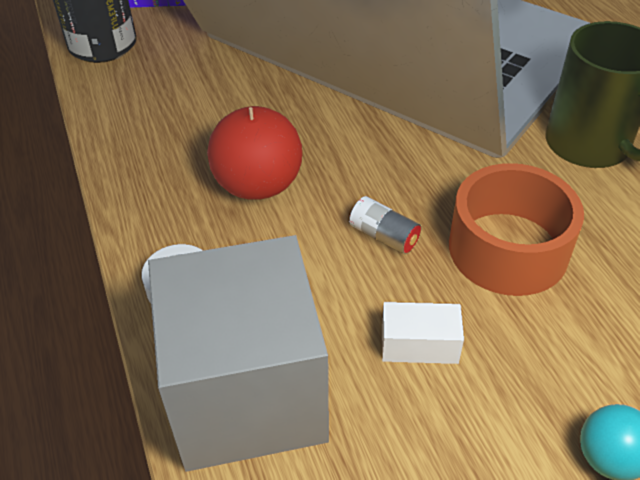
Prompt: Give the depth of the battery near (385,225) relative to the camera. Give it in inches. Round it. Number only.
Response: 23

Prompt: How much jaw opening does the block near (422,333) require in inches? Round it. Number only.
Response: 2

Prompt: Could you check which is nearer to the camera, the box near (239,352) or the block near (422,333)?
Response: box

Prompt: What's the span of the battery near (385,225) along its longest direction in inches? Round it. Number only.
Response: 2

